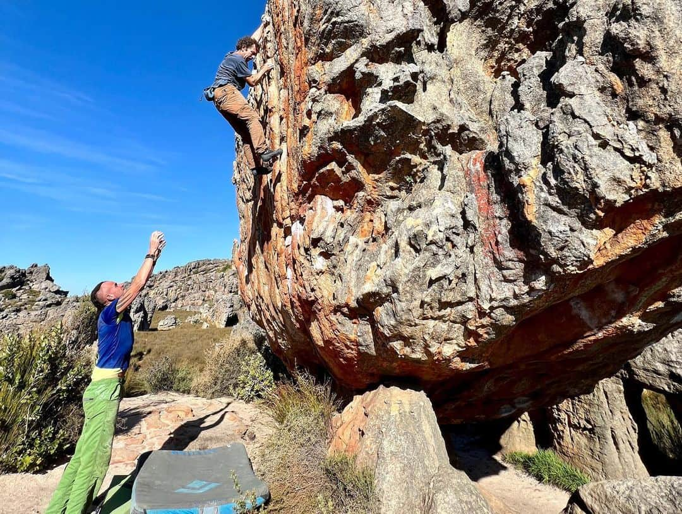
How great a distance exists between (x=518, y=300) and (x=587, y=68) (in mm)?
1866

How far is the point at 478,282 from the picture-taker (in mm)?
3443

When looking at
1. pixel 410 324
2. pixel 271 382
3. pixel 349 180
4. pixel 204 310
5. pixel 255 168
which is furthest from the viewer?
pixel 204 310

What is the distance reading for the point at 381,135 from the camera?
13.0 ft

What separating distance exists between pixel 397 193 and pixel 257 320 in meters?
4.31

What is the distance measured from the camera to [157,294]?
155 feet

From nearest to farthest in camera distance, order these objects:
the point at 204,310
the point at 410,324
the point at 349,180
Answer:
1. the point at 410,324
2. the point at 349,180
3. the point at 204,310

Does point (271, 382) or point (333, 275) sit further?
point (271, 382)

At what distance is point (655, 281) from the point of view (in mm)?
3361

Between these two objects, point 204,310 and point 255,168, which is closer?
point 255,168

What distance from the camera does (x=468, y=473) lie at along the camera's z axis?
6.42 metres

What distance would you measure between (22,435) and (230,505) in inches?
155

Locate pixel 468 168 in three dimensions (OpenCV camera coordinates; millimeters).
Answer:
(1250, -867, 3688)

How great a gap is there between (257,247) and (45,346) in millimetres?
3647

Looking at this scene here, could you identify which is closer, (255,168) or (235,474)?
(235,474)

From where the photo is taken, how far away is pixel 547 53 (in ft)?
11.6

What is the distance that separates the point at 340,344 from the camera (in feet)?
14.3

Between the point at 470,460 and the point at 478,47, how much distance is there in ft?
22.6

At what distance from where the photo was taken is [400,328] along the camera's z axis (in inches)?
145

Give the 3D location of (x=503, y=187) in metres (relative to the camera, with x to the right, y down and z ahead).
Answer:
(1.42, -0.61, 3.29)

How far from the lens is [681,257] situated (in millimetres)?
3162

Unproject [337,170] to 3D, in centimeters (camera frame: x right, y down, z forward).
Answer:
(-4, -99, 431)

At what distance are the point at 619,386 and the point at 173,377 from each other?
1024cm
